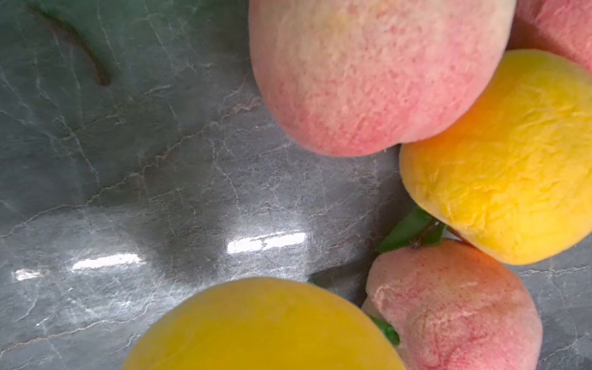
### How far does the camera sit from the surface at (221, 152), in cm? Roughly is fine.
Approximately 15 centimeters.

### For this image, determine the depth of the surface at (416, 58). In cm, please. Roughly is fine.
Approximately 10 centimeters.

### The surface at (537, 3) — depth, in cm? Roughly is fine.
Approximately 15 centimeters.

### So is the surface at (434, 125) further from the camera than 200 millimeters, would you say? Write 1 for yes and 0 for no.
0

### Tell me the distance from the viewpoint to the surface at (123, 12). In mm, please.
Approximately 125 millimeters.

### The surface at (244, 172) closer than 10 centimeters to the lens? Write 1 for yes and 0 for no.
0

